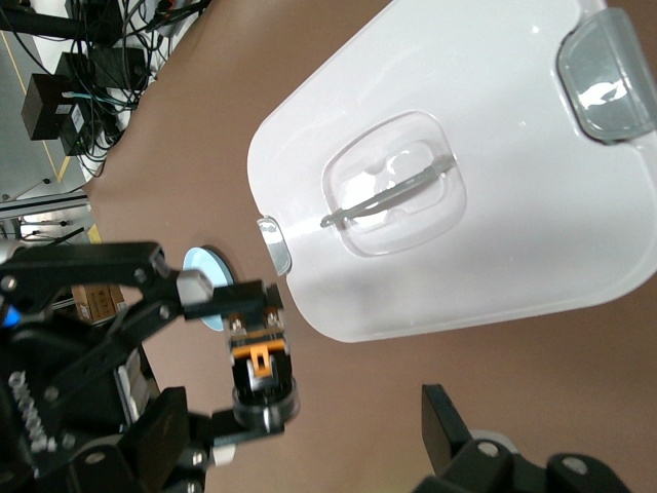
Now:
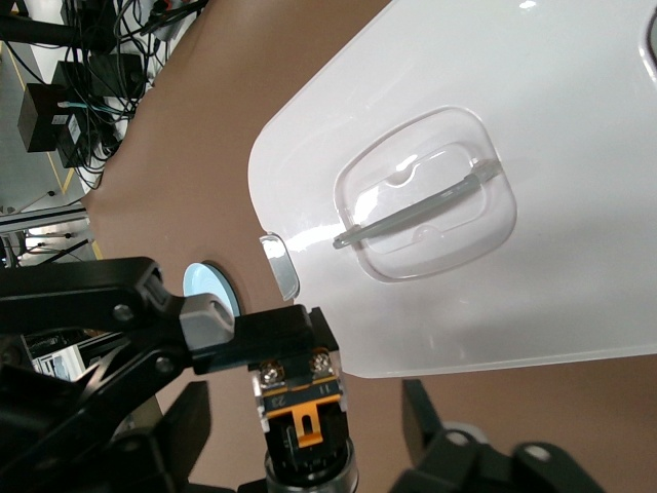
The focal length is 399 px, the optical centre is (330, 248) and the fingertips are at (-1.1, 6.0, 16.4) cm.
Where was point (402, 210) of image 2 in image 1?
[377, 195]
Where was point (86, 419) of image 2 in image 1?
[113, 345]
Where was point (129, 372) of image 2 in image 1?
[143, 316]
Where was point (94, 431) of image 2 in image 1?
[117, 353]
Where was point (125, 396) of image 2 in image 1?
[139, 332]
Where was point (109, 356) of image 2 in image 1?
[126, 307]
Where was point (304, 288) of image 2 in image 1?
[295, 264]
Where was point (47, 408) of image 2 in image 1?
[82, 339]
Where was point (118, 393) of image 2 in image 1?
[135, 330]
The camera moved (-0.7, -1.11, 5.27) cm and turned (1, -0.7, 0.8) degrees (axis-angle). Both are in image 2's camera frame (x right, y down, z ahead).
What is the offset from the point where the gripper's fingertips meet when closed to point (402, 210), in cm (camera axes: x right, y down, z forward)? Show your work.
Match in image 1: (377, 195)
Lens distortion: small
Without the rotation = (377, 195) rotated by (-1, 0.7, -0.8) degrees = (381, 201)
Disparity in x = 381 - 402 = -21 px
Pixels from centre = 381 - 330 = 51 px
Depth = (focal length * move right - pixels from centre * move ahead) / disparity = (399 * (-0.7) - 51 * 5.27) / (-21) = (-279.3 - 268.77) / (-21) = -548.07 / (-21) = 26.1 cm
Right of the camera = (x - centre x) * depth / focal length = (402 - 330) * 26.1 / 399 = 4.7 cm
Down from the camera = (y - centre y) * depth / focal length = (210 - 248) * 26.1 / 399 = -2.5 cm
From the fingertips = (right, down, depth) - fingertips = (4.7, -2.5, 26.1) - (-1.1, 6.0, 16.4) = (5.8, -8.5, 9.7) cm
Would the fingertips close on that exact spot? no
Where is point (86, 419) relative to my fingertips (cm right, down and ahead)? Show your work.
Match in image 1: (113, 345)
Lens distortion: small
Without the rotation = (113, 345) rotated by (-1, 0.7, -0.8) degrees = (120, 355)
Disparity in y = 355 - 419 = -64 px
Pixels from centre = 355 - 248 = 107 px
Depth = (focal length * move down - pixels from centre * move ahead) / disparity = (399 * (-1.11) - 107 * 5.27) / (-64) = (-442.89 - 563.89) / (-64) = -1006.78 / (-64) = 15.7 cm
Right of the camera ≈ -9.7 cm
Down from the camera ≈ 6.9 cm
From the fingertips = (right, down, depth) - fingertips = (-9.7, 6.9, 15.7) - (-1.1, 6.0, 16.4) = (-8.6, 0.9, -0.7) cm
Would the fingertips close on that exact spot? no
